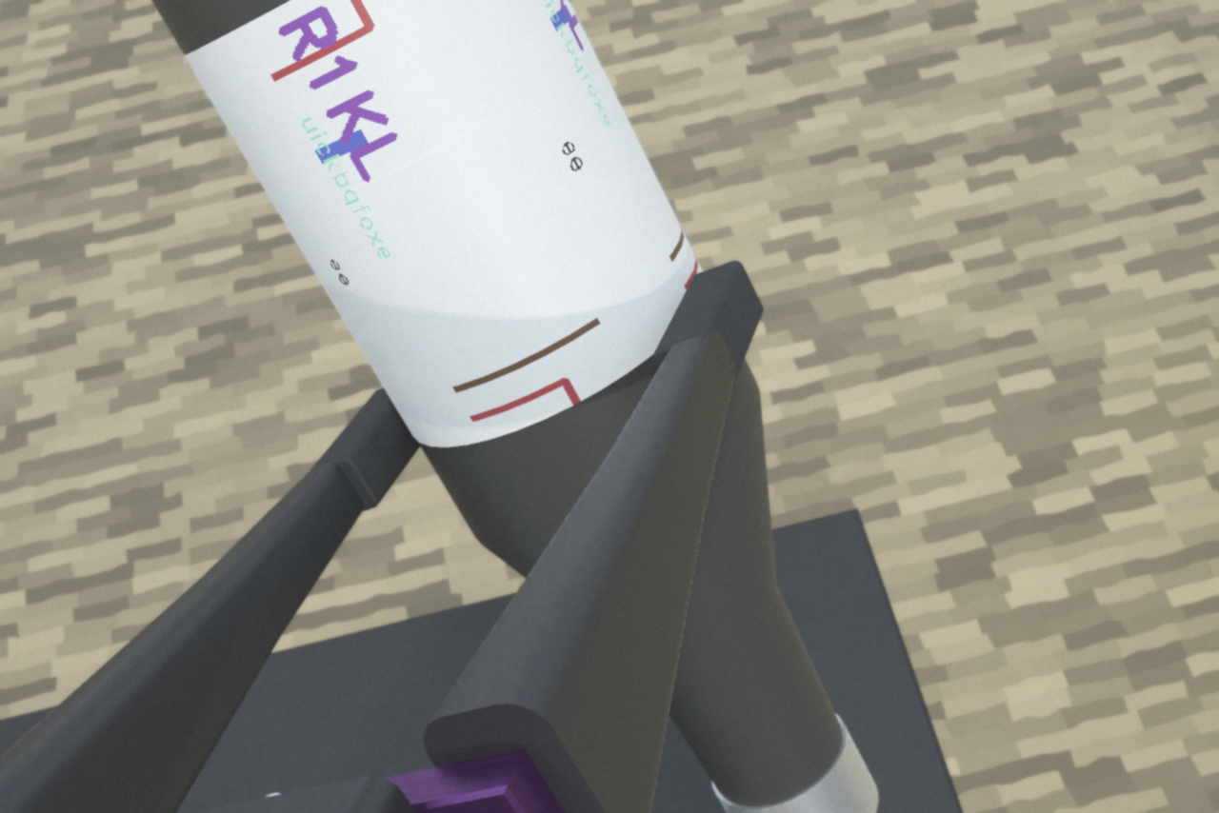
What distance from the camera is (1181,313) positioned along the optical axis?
58.30 inches

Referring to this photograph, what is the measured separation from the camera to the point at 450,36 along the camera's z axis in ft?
0.70

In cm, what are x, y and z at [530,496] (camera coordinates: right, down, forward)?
(-1.3, 1.5, 24.2)

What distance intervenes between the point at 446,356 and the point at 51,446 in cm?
142.7

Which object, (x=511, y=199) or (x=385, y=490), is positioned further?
(x=385, y=490)

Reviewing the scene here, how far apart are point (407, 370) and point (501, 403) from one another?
1.7 centimetres

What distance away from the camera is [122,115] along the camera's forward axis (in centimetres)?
177.0

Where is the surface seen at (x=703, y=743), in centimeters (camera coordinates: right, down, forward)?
(1.8, 6.6, 28.1)

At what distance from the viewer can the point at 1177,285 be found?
1.50 m

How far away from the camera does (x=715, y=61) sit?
67.55 inches

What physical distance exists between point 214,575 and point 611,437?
66mm

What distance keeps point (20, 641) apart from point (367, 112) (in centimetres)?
136.1

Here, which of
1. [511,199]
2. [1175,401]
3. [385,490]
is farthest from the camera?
[1175,401]

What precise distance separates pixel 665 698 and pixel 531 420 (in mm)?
82

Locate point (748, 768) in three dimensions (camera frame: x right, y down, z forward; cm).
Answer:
(2.7, 7.0, 28.0)

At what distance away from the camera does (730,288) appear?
23.5 centimetres

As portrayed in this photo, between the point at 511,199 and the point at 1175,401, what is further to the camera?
the point at 1175,401

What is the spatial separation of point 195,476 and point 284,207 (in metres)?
1.33

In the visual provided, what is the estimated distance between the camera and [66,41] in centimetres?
184.4

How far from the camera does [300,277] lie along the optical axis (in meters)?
1.62

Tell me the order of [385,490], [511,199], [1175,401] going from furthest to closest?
1. [1175,401]
2. [385,490]
3. [511,199]

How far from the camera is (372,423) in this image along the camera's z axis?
10.21 inches
